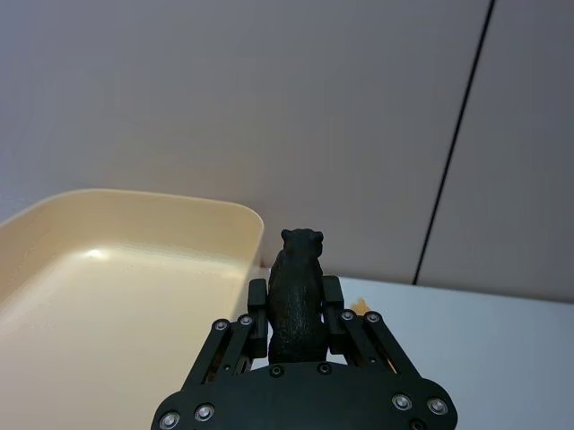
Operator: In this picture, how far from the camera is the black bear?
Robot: 6.4 inches.
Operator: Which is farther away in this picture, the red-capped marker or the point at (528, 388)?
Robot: I don't see a red-capped marker.
